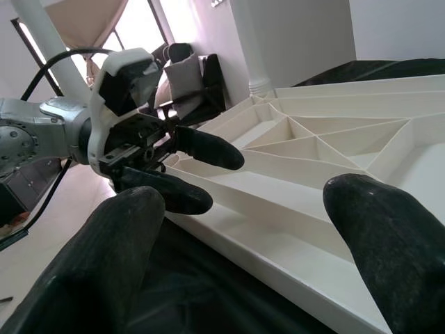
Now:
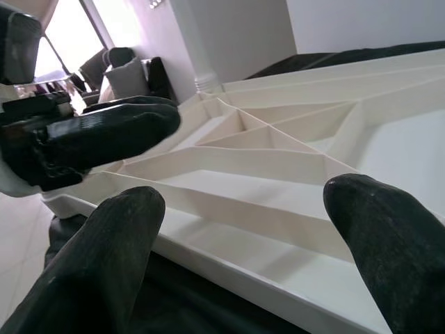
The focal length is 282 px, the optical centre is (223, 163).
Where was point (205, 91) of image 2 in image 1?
[257, 95]
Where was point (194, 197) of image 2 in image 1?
[241, 196]
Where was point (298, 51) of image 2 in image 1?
[357, 57]
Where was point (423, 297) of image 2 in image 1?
on the gripper
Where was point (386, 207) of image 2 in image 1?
on the gripper
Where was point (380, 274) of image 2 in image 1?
on the gripper
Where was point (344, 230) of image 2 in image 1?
on the gripper
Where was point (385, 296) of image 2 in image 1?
on the gripper
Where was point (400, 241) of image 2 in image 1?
on the gripper
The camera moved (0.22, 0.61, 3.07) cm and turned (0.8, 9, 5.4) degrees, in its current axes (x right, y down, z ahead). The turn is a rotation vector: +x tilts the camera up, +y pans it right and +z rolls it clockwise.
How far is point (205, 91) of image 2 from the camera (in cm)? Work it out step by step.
Same point in image 1: (257, 95)
Lens distortion: small
With the camera's turn undone = (257, 95) rotated by (-0.8, -9, -5.4) degrees = (206, 99)
Shift in y = 99 - 91 = 8 px, too small to triangulate
Depth: about 45.5 cm
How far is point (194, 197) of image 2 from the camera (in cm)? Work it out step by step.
Same point in image 1: (241, 196)
Lens distortion: small
With the camera's turn undone = (241, 196) rotated by (-0.8, -9, -5.4) degrees = (200, 200)
Shift in x = 200 - 194 = 6 px, too small to triangulate
Depth: about 22.8 cm
